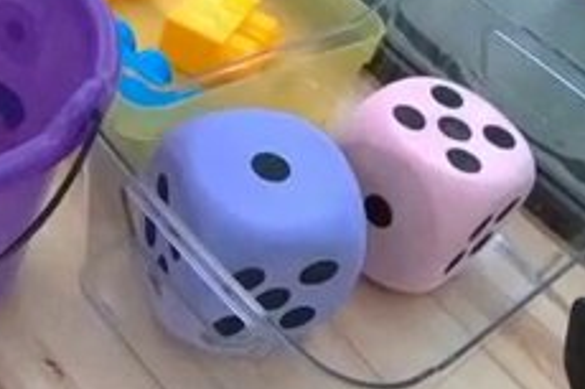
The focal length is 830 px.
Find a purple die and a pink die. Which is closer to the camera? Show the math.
Purple die: pixel (255, 222), depth: about 32.2 cm
Pink die: pixel (446, 181), depth: about 37.3 cm
Comparison: 32.2 < 37.3
Answer: purple die
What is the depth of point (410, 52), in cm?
47.6
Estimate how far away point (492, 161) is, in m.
0.386
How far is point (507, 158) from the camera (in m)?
0.390
